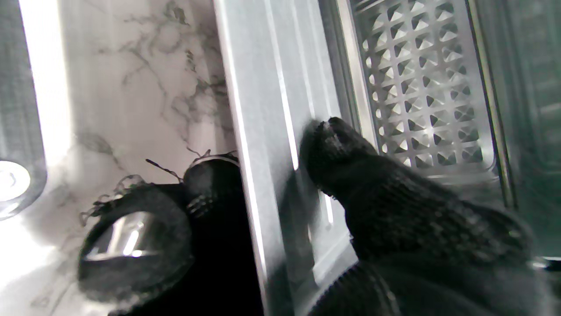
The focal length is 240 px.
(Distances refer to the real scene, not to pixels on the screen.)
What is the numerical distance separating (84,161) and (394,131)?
11.38 inches

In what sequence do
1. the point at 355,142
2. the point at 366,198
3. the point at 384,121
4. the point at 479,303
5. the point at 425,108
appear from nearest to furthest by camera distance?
the point at 479,303 < the point at 366,198 < the point at 355,142 < the point at 425,108 < the point at 384,121

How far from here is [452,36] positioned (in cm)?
23.4

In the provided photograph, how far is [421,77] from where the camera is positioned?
0.847ft

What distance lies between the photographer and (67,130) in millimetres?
99

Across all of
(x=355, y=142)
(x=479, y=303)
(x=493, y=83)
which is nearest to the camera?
(x=479, y=303)

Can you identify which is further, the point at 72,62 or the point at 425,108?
the point at 425,108

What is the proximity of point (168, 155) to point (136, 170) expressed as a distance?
0.019 meters

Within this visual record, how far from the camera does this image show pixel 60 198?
0.094 metres

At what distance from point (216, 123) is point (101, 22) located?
0.078 meters

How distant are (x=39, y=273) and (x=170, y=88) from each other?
0.334 ft

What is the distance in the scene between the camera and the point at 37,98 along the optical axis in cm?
9.3

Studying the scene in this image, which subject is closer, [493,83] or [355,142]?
[355,142]

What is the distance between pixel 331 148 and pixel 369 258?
45 millimetres

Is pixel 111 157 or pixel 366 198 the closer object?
pixel 366 198

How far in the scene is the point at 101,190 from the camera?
0.347 ft

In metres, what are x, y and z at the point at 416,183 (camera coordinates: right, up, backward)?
(0.039, -0.006, -0.066)

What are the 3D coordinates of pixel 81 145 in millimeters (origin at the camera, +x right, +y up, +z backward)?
(-83, 7, -102)

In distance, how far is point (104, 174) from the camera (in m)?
0.107

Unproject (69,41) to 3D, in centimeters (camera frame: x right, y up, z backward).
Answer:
(-9.0, 5.3, -10.4)

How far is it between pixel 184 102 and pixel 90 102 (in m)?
0.049

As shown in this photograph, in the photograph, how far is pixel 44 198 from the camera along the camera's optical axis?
9.0 centimetres

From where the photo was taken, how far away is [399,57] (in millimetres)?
268
